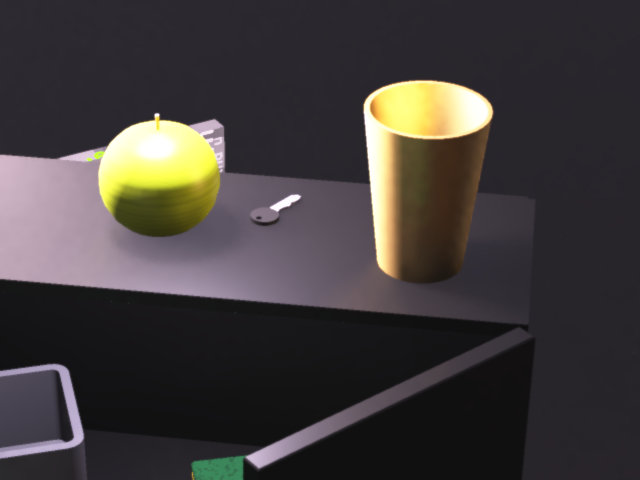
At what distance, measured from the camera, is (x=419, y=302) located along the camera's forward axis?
1.019 meters

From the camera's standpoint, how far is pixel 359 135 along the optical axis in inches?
179.17

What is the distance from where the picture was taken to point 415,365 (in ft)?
3.973

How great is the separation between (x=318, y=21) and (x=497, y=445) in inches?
167.85

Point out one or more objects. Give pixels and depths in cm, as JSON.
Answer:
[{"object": "key", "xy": [272, 212], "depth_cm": 110.3}]

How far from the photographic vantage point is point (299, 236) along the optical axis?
1084mm

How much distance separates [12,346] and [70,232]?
0.656 ft

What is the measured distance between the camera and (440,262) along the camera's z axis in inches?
40.54

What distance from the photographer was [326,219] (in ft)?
3.618

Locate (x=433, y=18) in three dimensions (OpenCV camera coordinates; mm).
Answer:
(353, -689, 5231)

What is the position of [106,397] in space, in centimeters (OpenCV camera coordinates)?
(-16.1, 11.8, 126.4)

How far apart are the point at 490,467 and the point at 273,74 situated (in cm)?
390.9

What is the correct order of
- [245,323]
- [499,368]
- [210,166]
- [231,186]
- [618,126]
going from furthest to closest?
[618,126], [245,323], [231,186], [210,166], [499,368]

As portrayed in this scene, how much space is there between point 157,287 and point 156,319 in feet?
0.641

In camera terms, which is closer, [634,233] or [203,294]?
[203,294]

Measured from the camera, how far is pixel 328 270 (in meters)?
1.049

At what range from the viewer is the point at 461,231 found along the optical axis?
3.365ft

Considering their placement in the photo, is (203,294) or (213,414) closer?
(203,294)
